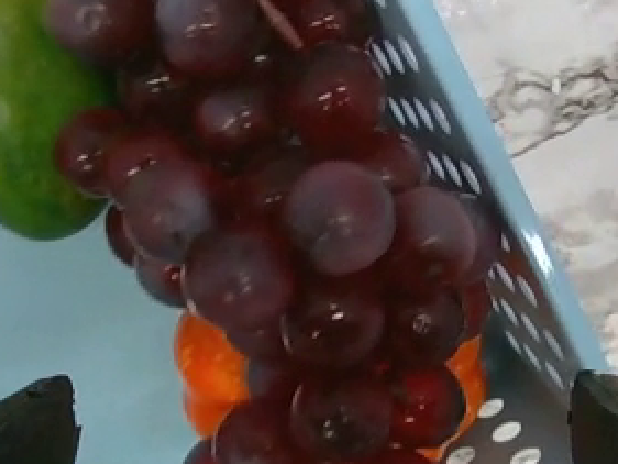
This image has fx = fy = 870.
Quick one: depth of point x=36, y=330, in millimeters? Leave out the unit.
258
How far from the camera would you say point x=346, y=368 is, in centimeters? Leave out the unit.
16.8
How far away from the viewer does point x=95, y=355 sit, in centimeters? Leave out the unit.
26.0
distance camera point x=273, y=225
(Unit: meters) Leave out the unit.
0.157
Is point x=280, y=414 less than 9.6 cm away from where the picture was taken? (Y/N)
N.
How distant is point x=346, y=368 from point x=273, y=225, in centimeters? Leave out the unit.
3.3
